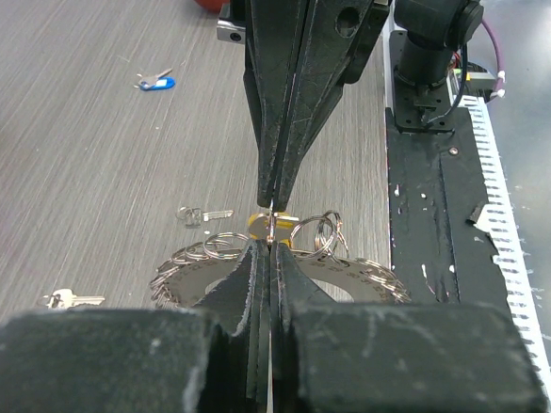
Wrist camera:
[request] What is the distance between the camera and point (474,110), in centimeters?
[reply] The depth is 46.4 cm.
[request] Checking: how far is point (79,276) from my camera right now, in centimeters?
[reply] Around 36.9 cm.
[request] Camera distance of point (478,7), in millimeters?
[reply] I'd estimate 371 mm.
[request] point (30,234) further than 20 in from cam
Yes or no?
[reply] No.
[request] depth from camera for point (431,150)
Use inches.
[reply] About 17.1 in from the camera.
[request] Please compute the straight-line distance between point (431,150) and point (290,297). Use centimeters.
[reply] Estimated: 40.2 cm.
